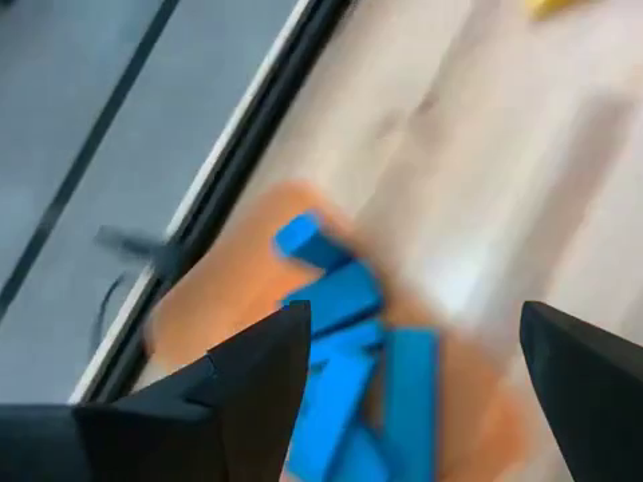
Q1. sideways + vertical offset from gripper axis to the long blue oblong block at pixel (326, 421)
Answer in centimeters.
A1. Left by 4.0 cm; down by 11.9 cm.

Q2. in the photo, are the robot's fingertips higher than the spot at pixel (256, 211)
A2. No.

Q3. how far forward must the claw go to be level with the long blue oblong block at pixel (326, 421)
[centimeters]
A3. 9.7 cm.

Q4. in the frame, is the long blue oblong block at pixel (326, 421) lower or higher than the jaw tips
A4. Lower.

